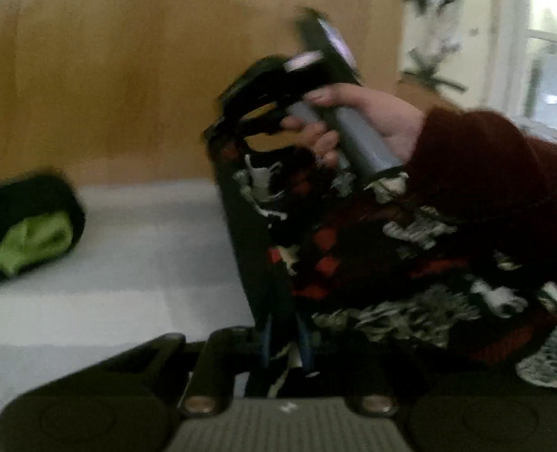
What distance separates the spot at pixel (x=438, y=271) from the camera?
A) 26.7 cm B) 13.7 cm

A)

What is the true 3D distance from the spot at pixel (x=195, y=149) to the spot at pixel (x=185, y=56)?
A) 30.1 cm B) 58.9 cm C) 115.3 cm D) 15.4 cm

D)

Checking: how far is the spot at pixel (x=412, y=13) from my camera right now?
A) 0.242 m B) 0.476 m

B)

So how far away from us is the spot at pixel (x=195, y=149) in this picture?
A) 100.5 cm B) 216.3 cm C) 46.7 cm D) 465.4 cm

C)

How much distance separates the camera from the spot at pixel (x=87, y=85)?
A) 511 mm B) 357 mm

B)

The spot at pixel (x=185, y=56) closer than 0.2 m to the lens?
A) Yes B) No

B)

